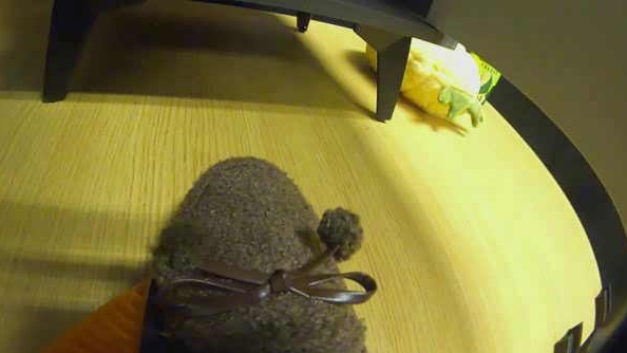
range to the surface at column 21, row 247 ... 13.1 cm
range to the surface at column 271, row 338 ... 9.9 cm
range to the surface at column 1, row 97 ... 19.0 cm
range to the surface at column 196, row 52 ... 34.5 cm
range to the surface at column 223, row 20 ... 44.7 cm
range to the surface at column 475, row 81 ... 40.3 cm
